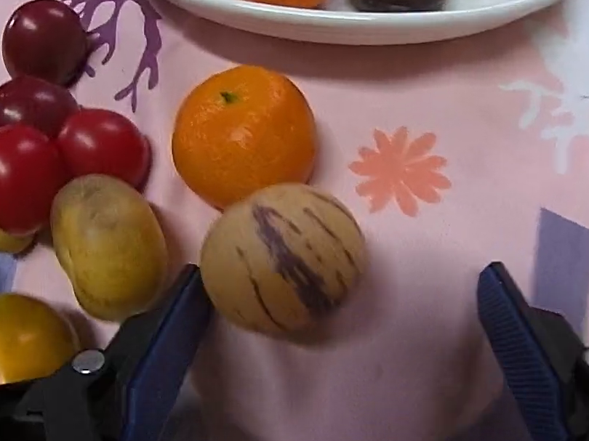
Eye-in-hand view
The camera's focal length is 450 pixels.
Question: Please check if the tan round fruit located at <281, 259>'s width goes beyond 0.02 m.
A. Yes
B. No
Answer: A. Yes

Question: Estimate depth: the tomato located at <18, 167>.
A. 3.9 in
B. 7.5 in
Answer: A. 3.9 in

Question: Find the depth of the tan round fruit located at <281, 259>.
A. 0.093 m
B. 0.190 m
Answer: A. 0.093 m

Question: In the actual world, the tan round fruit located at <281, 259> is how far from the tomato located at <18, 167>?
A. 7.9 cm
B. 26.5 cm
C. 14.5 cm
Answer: A. 7.9 cm

